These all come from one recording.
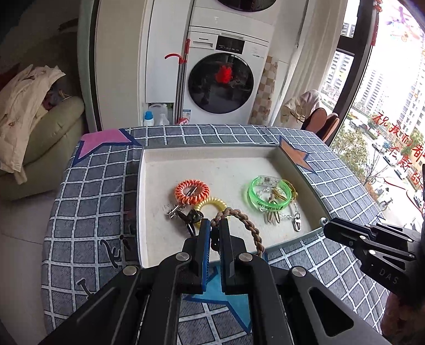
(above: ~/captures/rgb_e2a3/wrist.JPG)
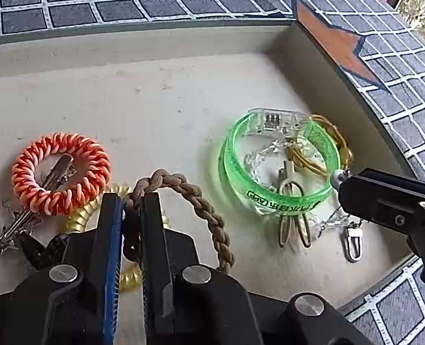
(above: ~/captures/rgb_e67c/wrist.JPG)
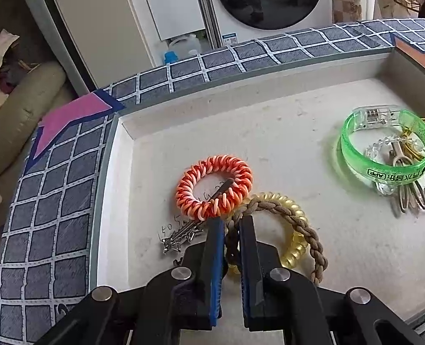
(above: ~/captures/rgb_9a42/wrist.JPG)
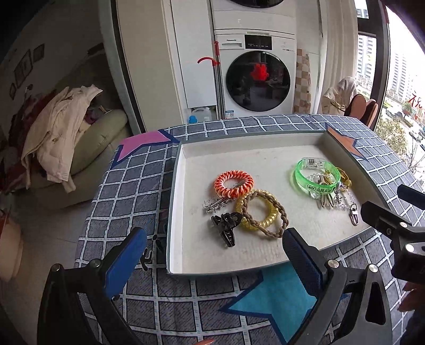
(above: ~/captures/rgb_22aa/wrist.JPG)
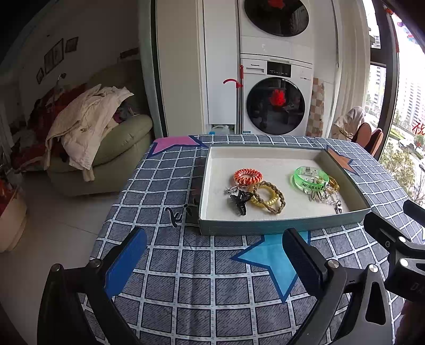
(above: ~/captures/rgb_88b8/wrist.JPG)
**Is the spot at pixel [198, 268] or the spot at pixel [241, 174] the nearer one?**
spot at pixel [198, 268]

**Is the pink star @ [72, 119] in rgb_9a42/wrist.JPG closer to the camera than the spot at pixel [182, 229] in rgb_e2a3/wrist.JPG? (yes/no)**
No.

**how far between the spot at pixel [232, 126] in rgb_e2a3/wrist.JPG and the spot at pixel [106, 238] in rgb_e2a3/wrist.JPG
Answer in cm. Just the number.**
40

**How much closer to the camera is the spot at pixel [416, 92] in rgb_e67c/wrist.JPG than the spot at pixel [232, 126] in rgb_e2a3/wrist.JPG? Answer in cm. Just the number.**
11

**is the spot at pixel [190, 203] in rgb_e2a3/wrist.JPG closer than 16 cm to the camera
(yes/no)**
No.

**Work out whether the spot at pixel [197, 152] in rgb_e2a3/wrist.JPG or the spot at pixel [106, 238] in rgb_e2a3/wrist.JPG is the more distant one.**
spot at pixel [197, 152] in rgb_e2a3/wrist.JPG

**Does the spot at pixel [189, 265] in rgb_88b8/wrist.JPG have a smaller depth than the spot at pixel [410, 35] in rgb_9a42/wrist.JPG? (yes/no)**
Yes.

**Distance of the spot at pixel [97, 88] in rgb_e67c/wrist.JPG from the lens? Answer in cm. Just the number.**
23

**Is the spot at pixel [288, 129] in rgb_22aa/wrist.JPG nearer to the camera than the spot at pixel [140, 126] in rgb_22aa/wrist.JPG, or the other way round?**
spot at pixel [288, 129] in rgb_22aa/wrist.JPG

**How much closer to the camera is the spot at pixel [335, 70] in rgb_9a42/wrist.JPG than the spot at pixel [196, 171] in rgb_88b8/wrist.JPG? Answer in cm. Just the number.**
13

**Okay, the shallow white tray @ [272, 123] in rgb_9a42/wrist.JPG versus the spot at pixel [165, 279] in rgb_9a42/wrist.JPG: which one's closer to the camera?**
spot at pixel [165, 279] in rgb_9a42/wrist.JPG

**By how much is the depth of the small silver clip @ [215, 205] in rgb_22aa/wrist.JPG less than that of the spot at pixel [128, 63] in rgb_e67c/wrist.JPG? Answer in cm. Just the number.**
4

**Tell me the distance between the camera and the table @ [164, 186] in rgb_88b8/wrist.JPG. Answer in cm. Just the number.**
31

